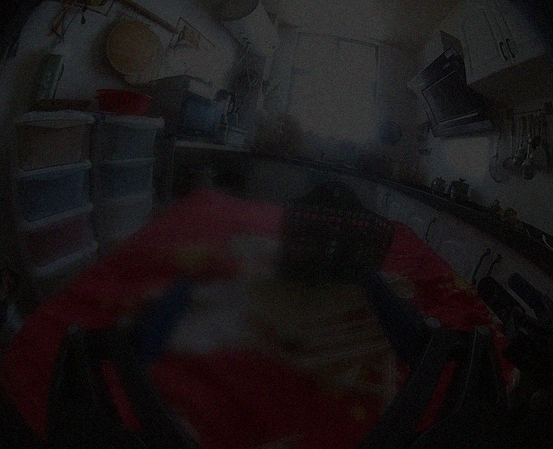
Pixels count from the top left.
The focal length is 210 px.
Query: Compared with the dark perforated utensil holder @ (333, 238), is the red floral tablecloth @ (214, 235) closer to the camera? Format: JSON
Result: {"result": false}
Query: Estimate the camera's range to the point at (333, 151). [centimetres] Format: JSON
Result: {"result_cm": 238.4}
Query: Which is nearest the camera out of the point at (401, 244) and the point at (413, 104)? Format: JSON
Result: {"result": "point at (401, 244)"}
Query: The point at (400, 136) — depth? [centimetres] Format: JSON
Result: {"result_cm": 211.2}
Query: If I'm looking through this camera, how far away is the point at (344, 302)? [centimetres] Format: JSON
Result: {"result_cm": 28.2}
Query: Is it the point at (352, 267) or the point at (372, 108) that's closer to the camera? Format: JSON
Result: {"result": "point at (352, 267)"}
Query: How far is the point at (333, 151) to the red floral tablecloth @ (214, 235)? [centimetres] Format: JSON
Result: {"result_cm": 227.1}
